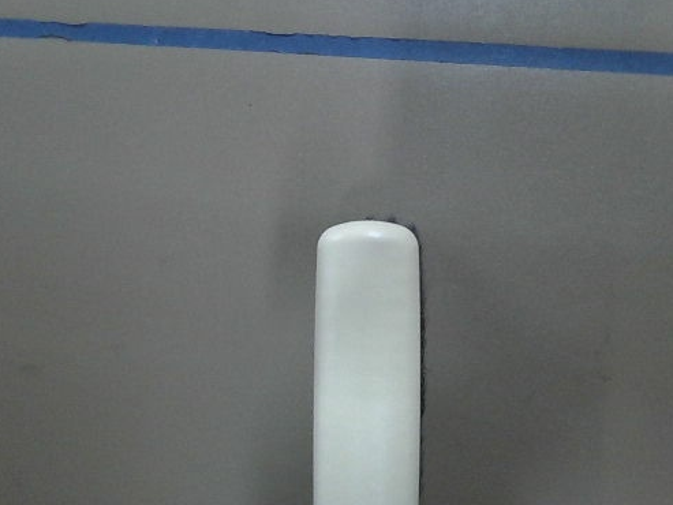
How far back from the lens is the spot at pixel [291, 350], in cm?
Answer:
29.4cm from the camera.
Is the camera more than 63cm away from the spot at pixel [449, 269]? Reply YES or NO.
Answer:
NO
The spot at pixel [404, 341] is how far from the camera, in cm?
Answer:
Close to 24.0cm.
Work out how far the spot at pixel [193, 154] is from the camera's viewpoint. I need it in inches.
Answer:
Approximately 12.1in.
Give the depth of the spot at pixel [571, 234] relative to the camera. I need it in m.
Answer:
Around 0.272m.
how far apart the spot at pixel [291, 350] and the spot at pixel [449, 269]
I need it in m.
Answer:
I get 0.082m.
